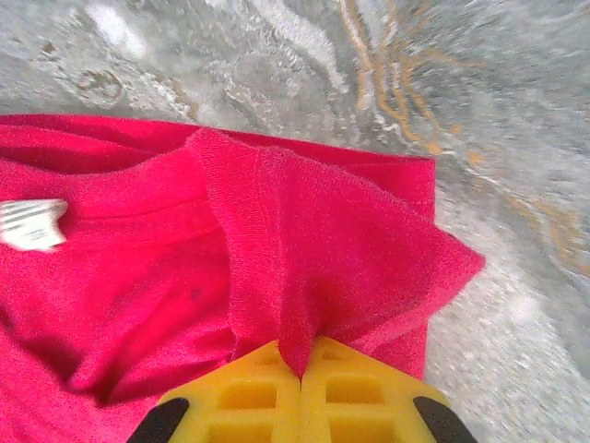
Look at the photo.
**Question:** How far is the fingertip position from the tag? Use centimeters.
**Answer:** 10.5 centimeters

